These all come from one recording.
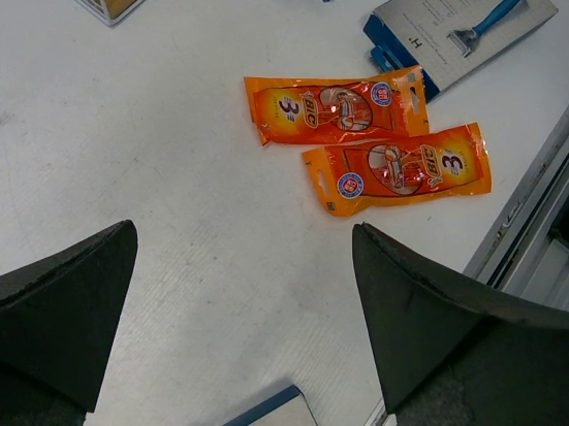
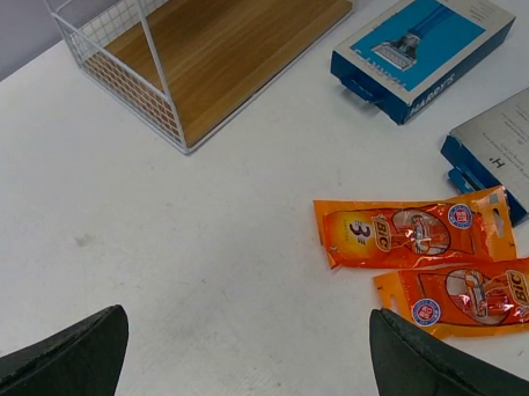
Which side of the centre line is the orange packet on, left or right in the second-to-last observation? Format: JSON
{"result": "right"}
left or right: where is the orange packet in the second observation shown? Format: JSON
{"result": "right"}
